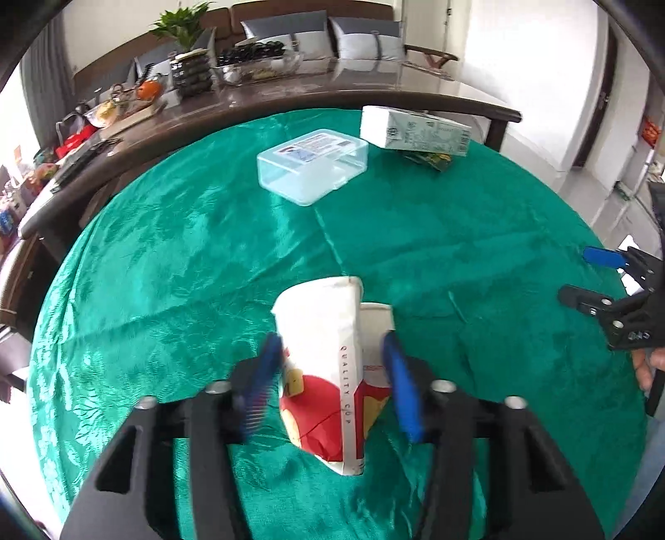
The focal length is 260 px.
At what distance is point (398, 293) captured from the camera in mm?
148

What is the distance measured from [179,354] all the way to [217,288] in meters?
0.048

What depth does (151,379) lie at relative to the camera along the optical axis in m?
0.111

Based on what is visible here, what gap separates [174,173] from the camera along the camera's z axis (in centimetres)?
24.6

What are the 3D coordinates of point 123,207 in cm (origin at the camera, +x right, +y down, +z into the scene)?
(-24.1, -8.3, 21.1)

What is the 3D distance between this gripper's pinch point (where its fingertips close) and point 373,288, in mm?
43

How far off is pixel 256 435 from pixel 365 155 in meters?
0.232

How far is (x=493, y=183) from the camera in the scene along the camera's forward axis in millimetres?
237

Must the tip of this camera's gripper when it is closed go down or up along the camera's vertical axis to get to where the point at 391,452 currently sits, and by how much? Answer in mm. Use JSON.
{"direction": "down", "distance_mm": 44}

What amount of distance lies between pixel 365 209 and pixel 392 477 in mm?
180

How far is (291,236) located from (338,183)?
0.073 m

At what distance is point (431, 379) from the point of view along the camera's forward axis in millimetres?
78

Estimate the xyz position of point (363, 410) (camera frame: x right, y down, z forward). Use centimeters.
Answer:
(1.2, 5.1, 8.9)

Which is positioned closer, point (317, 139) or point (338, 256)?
point (338, 256)

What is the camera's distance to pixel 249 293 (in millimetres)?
147

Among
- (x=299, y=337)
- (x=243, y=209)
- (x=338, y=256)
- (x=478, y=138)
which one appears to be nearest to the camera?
(x=299, y=337)

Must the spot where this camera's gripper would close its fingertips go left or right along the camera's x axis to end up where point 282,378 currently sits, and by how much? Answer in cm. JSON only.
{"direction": "left", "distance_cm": 2.1}

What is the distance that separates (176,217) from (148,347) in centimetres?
12.3

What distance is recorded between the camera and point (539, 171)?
1332mm

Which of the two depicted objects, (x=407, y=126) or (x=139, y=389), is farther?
(x=407, y=126)

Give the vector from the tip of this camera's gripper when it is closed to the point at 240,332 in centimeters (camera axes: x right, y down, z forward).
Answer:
(-5.1, -0.5, 0.1)

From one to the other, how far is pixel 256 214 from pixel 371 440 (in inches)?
6.86

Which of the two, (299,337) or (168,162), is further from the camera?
(168,162)

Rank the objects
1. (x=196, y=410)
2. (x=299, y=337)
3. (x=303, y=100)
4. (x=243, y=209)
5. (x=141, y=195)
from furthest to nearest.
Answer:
(x=303, y=100) > (x=141, y=195) > (x=243, y=209) > (x=299, y=337) > (x=196, y=410)

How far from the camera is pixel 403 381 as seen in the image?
0.081 m

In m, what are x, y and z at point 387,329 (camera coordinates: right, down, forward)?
(0.026, 0.023, 0.115)

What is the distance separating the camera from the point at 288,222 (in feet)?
0.603
